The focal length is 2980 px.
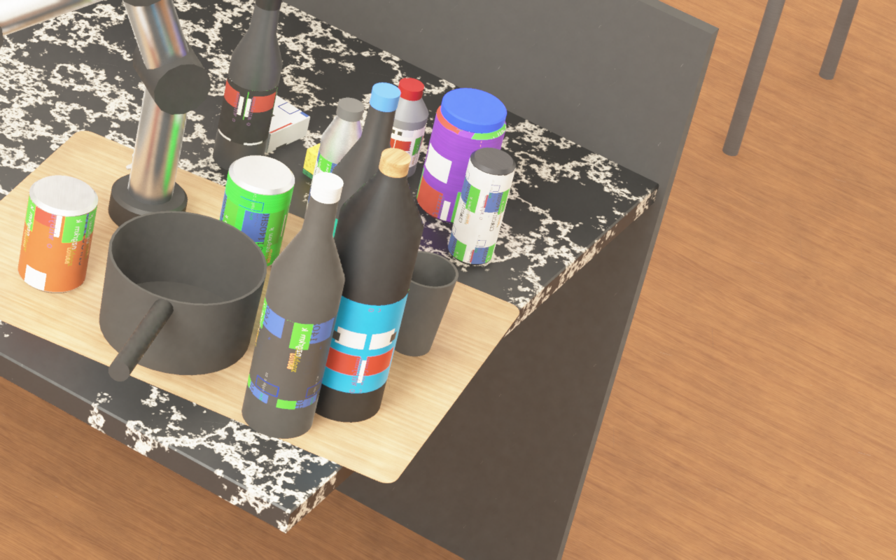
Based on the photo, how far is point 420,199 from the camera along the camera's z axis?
138.20 inches

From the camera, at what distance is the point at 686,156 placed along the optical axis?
5078mm

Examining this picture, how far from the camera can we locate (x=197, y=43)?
3718 mm

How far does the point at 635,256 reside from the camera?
3.74 meters

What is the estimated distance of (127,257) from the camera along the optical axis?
3.24 meters

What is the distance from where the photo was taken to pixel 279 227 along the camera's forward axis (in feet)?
10.91

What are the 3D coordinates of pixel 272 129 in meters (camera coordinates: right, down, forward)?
(-0.208, -0.179, 3.539)

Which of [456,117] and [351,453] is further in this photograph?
[456,117]

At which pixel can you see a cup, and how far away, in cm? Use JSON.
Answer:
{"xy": [425, 303], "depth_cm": 322.5}

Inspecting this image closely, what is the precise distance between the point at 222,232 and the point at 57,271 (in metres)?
0.18

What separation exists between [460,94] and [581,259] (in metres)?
0.24

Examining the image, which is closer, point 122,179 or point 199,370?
point 199,370

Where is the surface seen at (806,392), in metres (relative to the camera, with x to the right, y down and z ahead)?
(0.550, 0.173, 4.584)

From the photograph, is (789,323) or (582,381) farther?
(789,323)

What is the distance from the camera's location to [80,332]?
3.19m

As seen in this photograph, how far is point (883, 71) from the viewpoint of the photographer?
5.46m

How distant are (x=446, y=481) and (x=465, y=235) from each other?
711 mm

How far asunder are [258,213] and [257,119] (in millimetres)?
199
